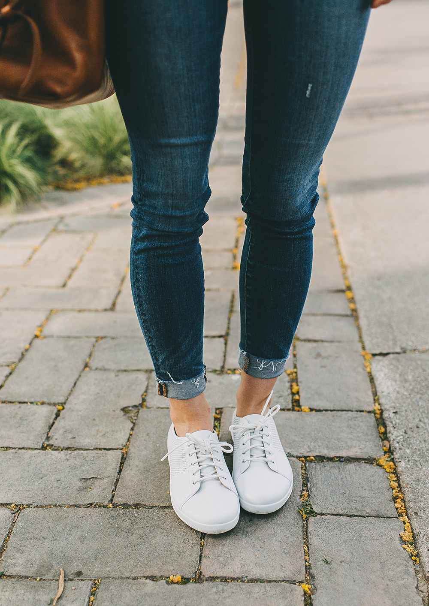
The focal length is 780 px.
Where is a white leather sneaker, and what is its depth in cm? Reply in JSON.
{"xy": [260, 462], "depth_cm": 132.2}
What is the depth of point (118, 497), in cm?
132.1
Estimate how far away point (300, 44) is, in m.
1.07
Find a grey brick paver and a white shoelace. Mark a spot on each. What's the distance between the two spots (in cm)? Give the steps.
Grey brick paver: at (261, 544), depth ≈ 123.6 cm
White shoelace: at (255, 435), depth ≈ 135.1 cm
Gap across the image ≈ 15.3 cm
Depth gap = 135.1 - 123.6 = 11.5 cm
Straight-line distance = √(gap across the image² + depth gap²) = √(15.3² + 11.5²) = 19.1 cm
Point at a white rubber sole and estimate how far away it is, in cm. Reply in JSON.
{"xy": [206, 526], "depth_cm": 123.7}
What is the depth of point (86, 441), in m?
1.45
